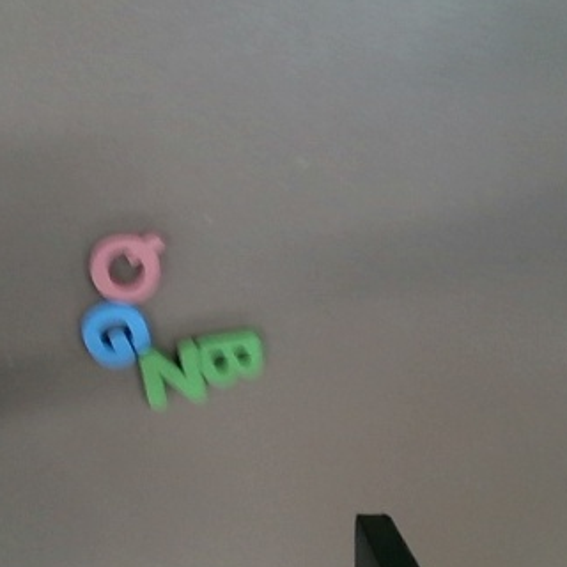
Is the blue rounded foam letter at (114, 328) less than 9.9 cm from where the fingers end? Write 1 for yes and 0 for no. 0
